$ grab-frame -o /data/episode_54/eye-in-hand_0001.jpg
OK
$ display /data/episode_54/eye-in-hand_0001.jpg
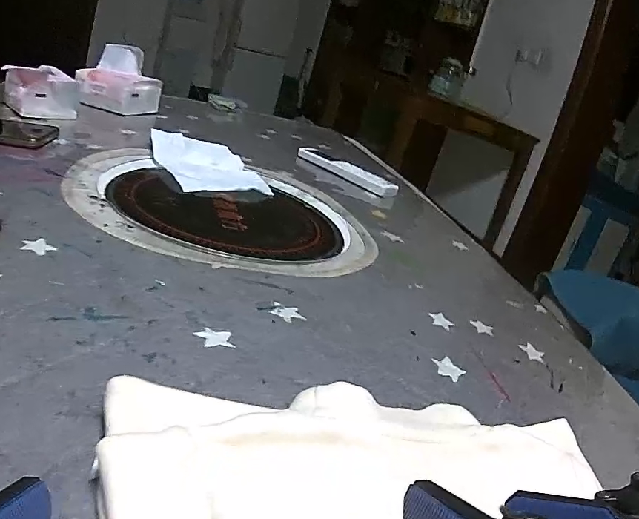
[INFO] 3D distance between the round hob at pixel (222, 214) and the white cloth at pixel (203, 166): 4.9 inches
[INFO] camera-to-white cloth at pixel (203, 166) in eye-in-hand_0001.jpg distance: 24.3 inches
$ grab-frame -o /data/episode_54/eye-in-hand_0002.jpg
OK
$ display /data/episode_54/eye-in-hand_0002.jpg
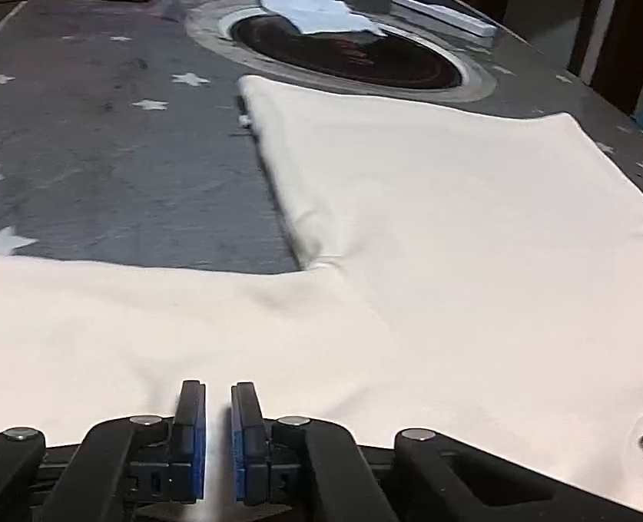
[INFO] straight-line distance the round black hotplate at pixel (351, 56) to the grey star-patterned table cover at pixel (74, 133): 12.0 inches
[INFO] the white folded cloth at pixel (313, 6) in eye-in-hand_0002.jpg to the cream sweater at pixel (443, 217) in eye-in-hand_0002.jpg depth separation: 13.7 inches
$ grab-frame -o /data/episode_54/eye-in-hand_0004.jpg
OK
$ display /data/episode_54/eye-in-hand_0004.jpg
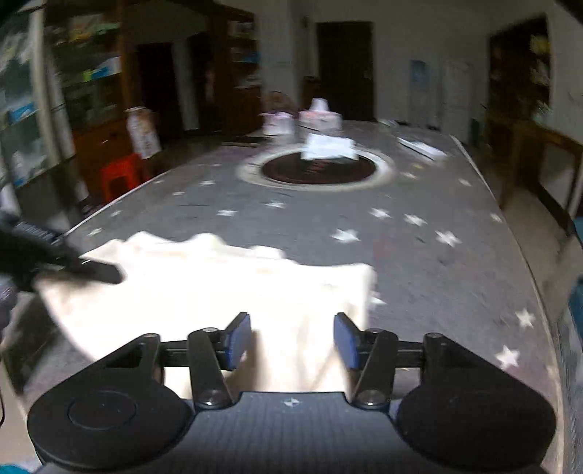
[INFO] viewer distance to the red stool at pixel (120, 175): 64.7 inches
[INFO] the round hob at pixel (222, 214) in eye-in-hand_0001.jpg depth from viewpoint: 20.4 inches
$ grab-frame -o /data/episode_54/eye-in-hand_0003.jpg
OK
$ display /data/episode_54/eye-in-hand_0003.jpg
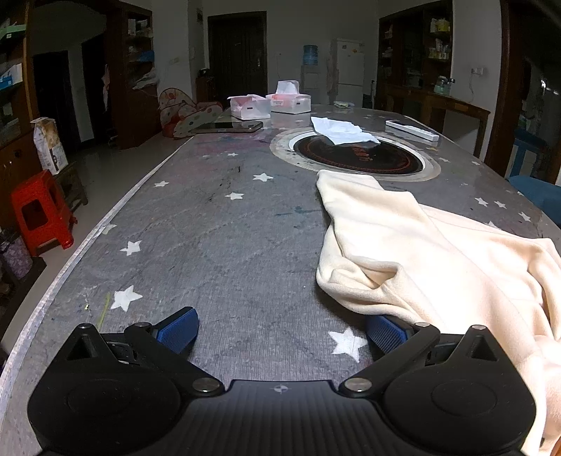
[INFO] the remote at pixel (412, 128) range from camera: 22.6 inches
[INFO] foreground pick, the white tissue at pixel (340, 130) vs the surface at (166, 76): The white tissue at pixel (340, 130)
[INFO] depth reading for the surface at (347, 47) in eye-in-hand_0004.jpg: 141.0 inches
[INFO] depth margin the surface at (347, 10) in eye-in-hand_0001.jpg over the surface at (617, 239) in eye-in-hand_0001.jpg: 54.7 inches
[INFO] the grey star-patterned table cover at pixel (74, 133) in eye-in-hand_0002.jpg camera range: 11.6 inches
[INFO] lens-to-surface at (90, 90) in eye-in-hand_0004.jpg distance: 59.5 inches
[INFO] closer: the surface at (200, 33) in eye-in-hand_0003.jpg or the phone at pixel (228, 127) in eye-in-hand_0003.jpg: The phone at pixel (228, 127) in eye-in-hand_0003.jpg
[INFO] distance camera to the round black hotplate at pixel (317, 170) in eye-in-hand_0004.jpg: 19.6 inches
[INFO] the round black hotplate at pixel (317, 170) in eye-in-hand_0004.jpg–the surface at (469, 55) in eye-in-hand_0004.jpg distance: 184.4 inches
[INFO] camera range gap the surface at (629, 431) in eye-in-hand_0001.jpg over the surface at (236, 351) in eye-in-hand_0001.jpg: 3.0 inches
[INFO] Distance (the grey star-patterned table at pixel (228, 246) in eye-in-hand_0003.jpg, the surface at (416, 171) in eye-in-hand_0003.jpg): 12.6 inches
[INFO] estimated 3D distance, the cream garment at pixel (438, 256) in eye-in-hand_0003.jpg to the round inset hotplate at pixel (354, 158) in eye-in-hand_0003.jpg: 11.1 inches
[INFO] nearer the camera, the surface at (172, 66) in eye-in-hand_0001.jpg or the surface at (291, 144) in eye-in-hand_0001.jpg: The surface at (291, 144) in eye-in-hand_0001.jpg
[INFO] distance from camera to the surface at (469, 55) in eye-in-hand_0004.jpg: 107.7 inches
